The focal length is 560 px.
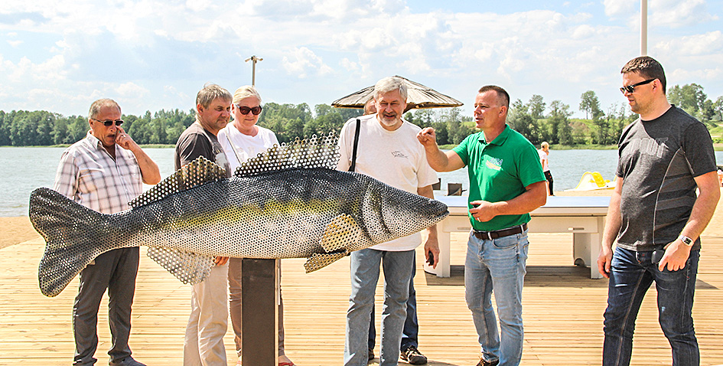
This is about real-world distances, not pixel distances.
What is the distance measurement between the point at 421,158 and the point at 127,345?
2.46 m

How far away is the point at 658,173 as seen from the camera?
309 centimetres

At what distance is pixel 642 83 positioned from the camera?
311 cm

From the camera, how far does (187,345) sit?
3.36 meters

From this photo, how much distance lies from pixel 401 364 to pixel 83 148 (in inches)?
107

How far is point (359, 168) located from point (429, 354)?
5.64ft

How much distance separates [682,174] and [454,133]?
72791 mm

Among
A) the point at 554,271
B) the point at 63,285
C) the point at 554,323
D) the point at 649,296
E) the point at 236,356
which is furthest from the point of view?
the point at 554,271

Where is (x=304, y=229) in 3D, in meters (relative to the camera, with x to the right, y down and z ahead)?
(-0.23, 0.19, 2.25)

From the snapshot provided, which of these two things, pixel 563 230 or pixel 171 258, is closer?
pixel 171 258

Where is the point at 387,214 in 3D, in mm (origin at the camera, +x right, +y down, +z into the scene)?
(106, 130, 2281)

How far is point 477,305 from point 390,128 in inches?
52.1

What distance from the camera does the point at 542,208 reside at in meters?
6.60

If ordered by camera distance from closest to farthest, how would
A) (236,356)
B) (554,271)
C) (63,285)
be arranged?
(63,285) < (236,356) < (554,271)

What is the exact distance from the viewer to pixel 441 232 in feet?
22.0

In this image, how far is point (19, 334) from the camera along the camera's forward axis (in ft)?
15.7

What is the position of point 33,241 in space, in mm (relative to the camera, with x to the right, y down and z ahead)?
(-5834, 1040, 9930)

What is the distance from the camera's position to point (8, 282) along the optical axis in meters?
6.66

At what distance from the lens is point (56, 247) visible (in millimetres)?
2168

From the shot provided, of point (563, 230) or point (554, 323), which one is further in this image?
point (563, 230)

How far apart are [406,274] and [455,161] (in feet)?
2.67

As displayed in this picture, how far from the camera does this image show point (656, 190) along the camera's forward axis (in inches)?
122
